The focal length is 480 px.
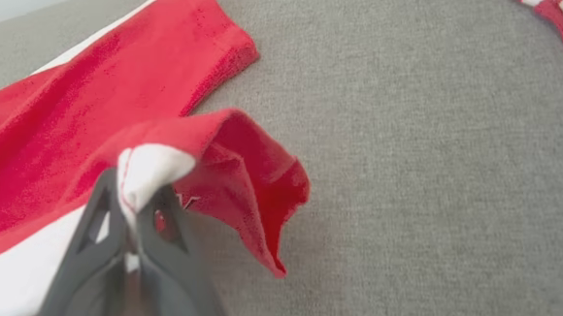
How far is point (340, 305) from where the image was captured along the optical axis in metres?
0.198

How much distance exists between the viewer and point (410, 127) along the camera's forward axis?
232 mm

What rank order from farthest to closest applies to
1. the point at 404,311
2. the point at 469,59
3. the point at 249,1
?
the point at 249,1
the point at 469,59
the point at 404,311

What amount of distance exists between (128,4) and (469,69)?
27.3cm

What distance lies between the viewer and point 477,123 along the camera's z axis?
0.741 feet

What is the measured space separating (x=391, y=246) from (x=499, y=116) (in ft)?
0.237

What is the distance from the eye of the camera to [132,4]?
0.388 metres

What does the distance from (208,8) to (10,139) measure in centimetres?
15.5

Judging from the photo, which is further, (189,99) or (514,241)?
(189,99)

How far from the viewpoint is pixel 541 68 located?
233mm

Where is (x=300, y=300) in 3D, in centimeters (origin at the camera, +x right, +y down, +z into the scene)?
(0.6, 5.7, 20.3)

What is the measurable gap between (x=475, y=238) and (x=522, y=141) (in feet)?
0.153

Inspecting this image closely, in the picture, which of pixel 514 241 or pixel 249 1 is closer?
pixel 514 241

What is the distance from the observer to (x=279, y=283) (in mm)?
207

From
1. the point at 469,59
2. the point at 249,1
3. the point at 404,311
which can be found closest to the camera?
the point at 404,311

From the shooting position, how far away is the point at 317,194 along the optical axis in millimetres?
225

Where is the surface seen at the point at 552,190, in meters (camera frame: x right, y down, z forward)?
(0.096, 0.011, 0.204)

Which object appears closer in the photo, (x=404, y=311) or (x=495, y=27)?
(x=404, y=311)

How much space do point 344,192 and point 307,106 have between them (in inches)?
2.10

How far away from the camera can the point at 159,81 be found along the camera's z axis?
289 mm

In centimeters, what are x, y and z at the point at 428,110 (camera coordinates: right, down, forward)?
(6.3, -2.1, 23.6)

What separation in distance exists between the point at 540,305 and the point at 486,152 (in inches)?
2.40

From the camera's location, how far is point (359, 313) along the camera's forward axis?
0.642 ft
